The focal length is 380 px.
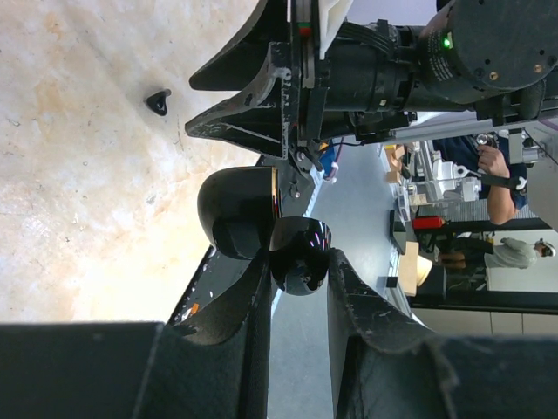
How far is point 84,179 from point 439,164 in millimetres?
1414

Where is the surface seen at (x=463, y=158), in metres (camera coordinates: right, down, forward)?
(0.733, -0.203, 1.448)

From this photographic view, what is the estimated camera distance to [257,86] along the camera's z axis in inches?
8.96

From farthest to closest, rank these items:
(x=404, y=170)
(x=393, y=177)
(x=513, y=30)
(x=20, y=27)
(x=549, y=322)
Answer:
1. (x=549, y=322)
2. (x=404, y=170)
3. (x=393, y=177)
4. (x=20, y=27)
5. (x=513, y=30)

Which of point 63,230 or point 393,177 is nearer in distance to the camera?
point 63,230

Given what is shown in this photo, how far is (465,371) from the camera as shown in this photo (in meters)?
0.04

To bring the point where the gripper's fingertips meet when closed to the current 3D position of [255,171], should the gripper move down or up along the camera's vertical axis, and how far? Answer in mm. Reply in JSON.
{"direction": "up", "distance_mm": 33}

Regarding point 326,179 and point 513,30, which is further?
point 326,179

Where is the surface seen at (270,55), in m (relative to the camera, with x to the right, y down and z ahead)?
(-0.004, -0.084, 0.205)

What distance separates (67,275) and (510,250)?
4.66 m

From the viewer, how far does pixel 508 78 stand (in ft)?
0.57

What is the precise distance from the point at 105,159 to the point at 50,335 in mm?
268

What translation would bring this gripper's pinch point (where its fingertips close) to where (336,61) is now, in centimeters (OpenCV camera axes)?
(2.8, -11.2, 8.5)

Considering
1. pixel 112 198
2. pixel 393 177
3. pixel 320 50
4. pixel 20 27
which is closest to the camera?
pixel 320 50

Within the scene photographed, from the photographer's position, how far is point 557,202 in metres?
0.94

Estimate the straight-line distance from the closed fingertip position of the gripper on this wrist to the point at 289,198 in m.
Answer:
0.35

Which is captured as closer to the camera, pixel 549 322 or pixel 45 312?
pixel 45 312

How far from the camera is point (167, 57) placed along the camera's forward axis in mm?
334

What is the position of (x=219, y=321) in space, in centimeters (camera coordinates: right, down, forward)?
(-1.3, 2.4, 8.2)

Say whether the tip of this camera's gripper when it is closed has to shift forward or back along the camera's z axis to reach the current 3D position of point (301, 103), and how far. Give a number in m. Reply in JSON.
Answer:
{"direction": "forward", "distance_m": 0.093}

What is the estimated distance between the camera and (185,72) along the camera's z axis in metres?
0.35

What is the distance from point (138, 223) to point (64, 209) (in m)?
0.06

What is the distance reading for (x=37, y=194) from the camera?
23.6 cm

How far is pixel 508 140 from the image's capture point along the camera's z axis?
37.07 inches

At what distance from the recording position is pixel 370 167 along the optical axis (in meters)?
0.81

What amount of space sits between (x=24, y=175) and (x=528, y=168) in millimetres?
1205
